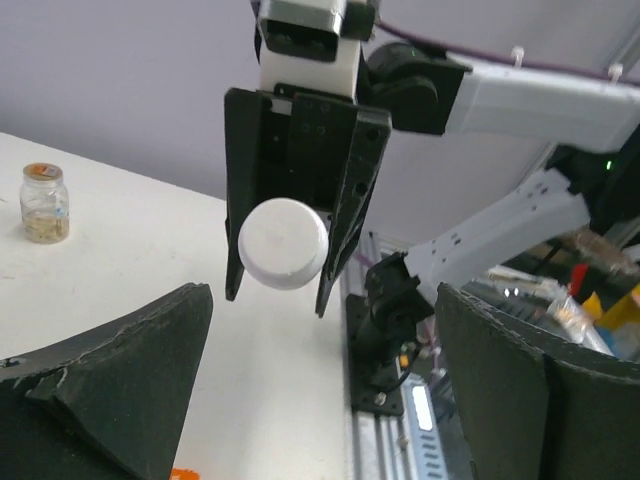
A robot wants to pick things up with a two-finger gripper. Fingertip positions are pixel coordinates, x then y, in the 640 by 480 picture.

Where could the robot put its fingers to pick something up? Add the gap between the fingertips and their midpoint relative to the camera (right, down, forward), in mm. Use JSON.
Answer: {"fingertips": [[9, 193], [77, 194]], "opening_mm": 68, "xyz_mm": [-339, -61, 477]}

